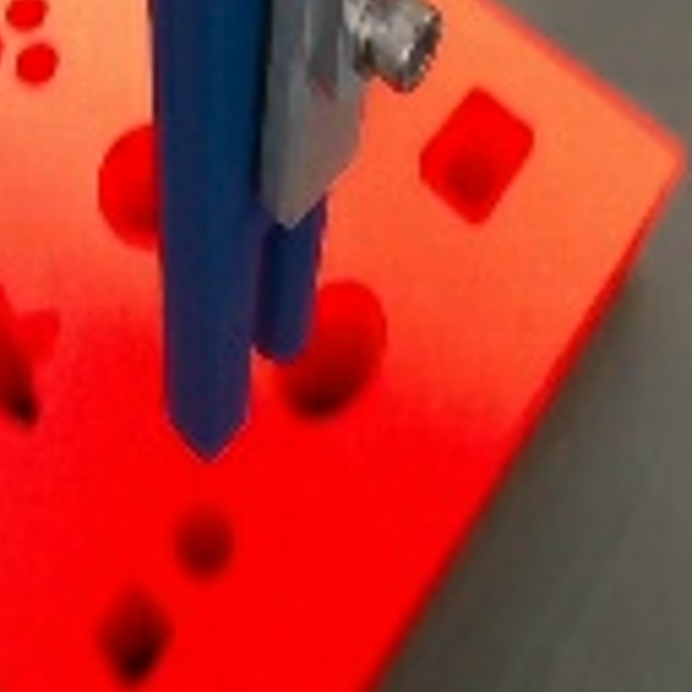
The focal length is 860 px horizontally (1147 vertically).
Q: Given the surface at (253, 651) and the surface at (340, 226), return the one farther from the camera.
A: The surface at (340, 226)
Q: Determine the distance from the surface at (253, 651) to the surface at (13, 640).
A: 2.3 in
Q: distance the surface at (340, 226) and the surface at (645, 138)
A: 4.1 in
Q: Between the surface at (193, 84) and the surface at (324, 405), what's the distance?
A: 6.4 in
